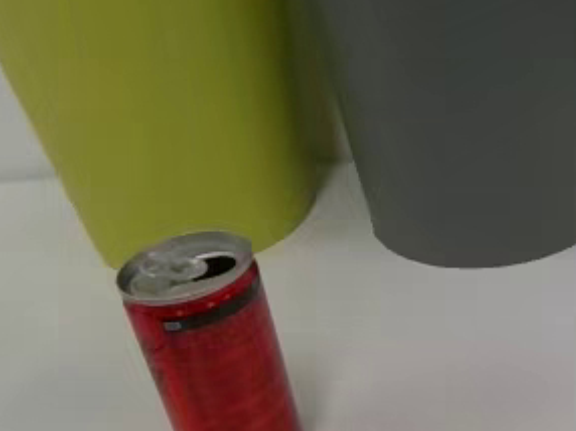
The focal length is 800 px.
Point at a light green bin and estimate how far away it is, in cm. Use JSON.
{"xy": [156, 55], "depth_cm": 43.1}
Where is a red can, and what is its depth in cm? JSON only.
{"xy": [206, 327], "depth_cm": 28.6}
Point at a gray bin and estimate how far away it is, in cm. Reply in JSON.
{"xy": [472, 15], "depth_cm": 37.9}
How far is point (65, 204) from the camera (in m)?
0.643
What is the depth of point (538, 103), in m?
0.411
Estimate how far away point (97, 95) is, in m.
0.441
